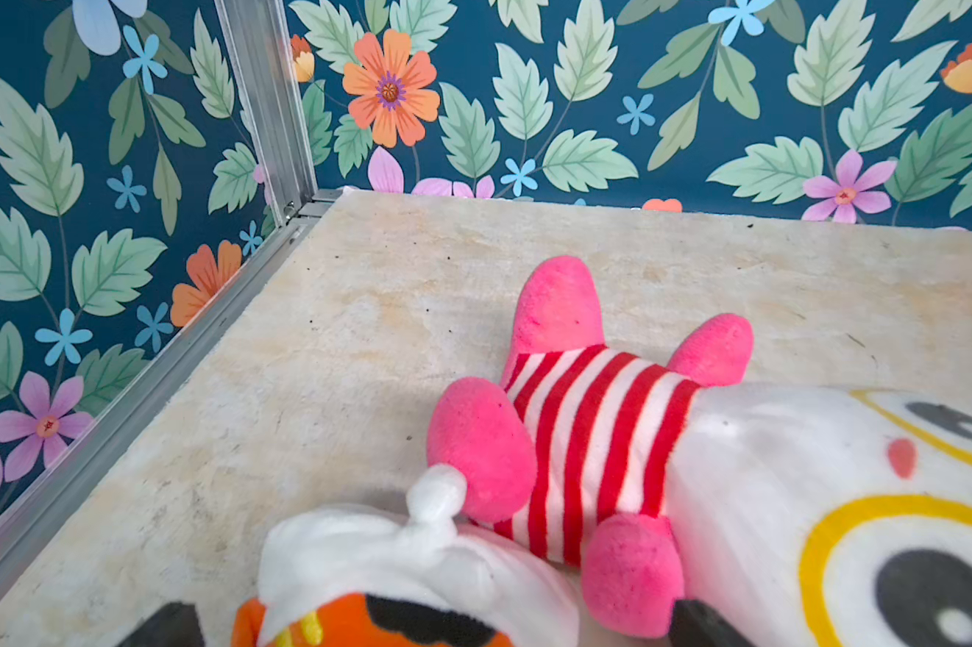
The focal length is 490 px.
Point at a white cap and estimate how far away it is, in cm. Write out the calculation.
Location: (340, 550)
Endpoints: (266, 540), (573, 600)
Size in pixels = √((573 − 266)² + (600 − 540)²) = 313 px
Actual size ≈ 9.0 cm
Depth = focal length × actual size ÷ size in pixels = 490 × 9.0 ÷ 313 = 14.1 cm
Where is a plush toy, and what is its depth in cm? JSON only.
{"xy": [403, 645], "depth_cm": 11.9}
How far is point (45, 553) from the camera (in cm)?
21.6
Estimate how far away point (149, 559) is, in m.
0.208
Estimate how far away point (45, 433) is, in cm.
29.3
